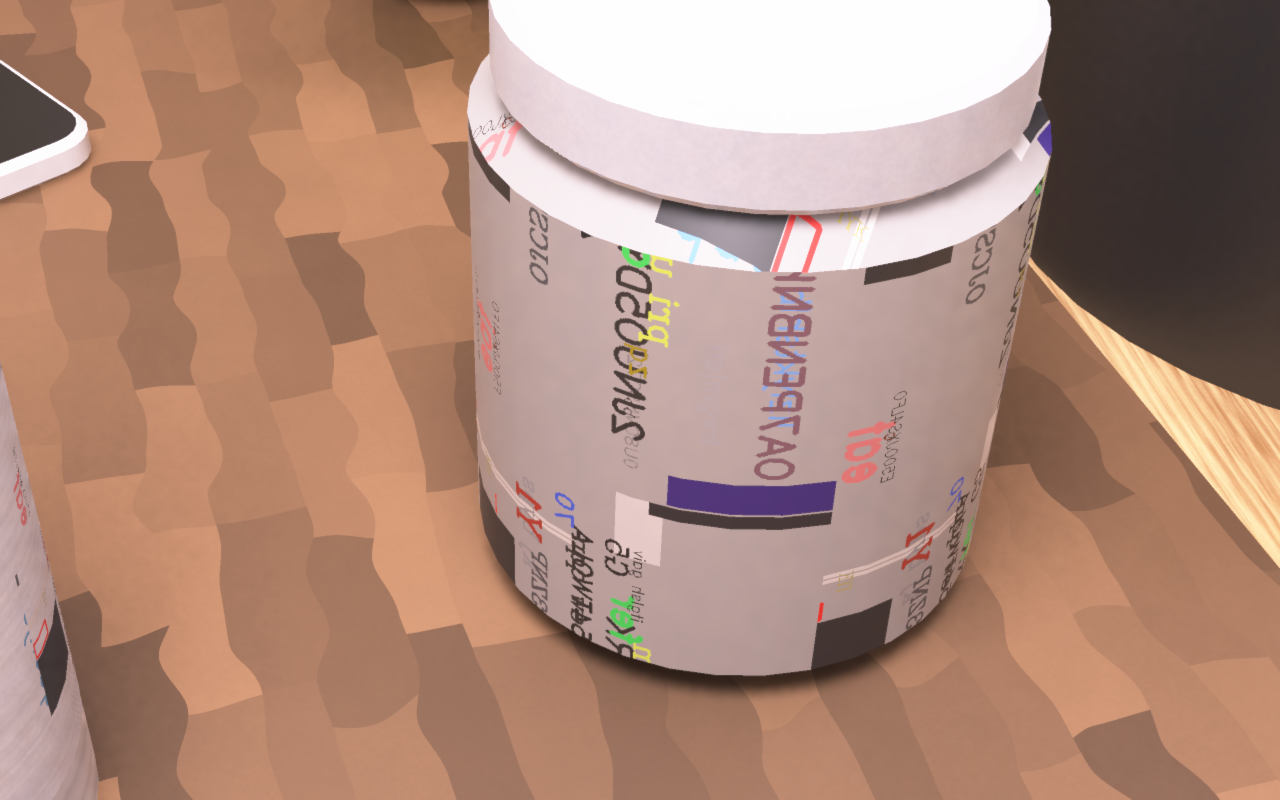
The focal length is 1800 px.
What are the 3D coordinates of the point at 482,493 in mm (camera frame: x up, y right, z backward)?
(-15, -25, -290)

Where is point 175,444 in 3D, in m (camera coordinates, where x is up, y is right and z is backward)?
(-0.008, -0.082, -0.317)

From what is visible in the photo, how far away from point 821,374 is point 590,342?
0.03 m

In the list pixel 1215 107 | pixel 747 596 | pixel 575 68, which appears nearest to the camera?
pixel 575 68

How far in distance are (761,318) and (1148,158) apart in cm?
13.2

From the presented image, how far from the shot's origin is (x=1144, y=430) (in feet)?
1.08

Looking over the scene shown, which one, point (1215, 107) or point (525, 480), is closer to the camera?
point (525, 480)

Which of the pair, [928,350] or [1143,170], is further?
[1143,170]

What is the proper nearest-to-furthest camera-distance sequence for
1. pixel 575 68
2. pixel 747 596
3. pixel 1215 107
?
pixel 575 68, pixel 747 596, pixel 1215 107

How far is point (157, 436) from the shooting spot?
319 millimetres

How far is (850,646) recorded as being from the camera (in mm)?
273

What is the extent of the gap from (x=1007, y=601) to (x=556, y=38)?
0.410 ft

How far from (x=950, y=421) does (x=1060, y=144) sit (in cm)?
11.7

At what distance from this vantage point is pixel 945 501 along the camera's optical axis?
0.27m

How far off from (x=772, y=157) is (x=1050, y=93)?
15.2 centimetres

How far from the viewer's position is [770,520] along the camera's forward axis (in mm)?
251

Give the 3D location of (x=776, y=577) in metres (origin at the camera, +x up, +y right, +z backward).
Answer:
(-0.026, 0.020, -0.259)

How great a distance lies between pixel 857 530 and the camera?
0.26 m

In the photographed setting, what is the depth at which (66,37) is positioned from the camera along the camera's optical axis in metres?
0.43

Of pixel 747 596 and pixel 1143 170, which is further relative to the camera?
pixel 1143 170

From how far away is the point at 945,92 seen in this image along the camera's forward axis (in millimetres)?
221

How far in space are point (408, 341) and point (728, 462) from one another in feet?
0.38

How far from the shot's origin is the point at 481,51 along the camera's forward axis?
43.3 centimetres
